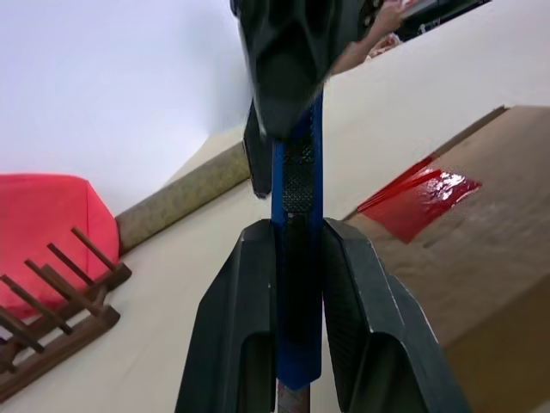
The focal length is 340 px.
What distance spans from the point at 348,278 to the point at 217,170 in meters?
0.452

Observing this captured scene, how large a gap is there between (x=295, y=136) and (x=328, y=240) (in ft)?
0.097

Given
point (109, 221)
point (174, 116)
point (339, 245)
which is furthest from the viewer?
point (174, 116)

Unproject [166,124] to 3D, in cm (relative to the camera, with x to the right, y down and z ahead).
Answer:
(-24.6, -18.9, 76.8)

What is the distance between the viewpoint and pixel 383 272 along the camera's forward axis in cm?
7.0

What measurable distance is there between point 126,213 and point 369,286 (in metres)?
0.542

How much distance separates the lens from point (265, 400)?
62 millimetres

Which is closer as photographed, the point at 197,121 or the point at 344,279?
the point at 344,279

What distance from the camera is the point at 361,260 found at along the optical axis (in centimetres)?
7.1

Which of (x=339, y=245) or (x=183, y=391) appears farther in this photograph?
(x=339, y=245)

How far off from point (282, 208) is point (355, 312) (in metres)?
0.037

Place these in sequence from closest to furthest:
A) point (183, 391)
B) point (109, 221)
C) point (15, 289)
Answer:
point (183, 391), point (15, 289), point (109, 221)

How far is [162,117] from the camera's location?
2.501 ft

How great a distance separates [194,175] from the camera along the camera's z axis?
0.519 m

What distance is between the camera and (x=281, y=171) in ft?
0.303

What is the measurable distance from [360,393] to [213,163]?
469mm

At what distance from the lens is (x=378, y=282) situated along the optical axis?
67mm

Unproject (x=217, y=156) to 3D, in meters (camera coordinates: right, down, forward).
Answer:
(-0.085, -0.078, 0.513)

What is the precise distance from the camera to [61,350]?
0.365 metres

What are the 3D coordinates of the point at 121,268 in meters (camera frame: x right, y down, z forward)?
(-0.213, 0.085, 0.471)

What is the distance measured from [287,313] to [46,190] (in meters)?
0.556

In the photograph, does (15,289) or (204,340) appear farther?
(15,289)

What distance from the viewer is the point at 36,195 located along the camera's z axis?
509mm
